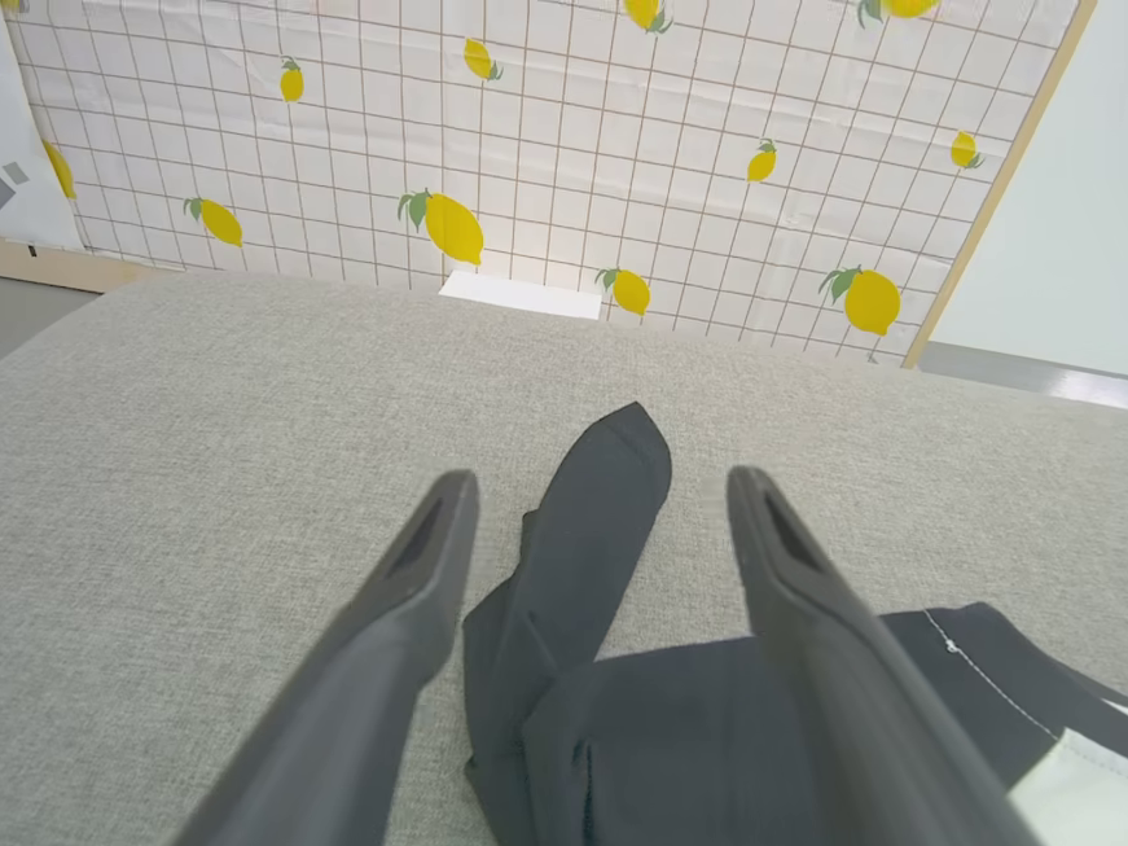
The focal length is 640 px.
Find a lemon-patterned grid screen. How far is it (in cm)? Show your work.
Position in the image: (529, 131)
Opposite edges: (75, 182), (1005, 182)
Size in pixels = 1005 - 75 = 930 px
Physical size ≈ 118.7 cm
Depth = focal length * physical size / size in pixels = 640 * 118.7 / 930 = 81.7 cm
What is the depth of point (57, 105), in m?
0.79
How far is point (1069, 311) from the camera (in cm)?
97.5
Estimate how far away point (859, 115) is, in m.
0.70
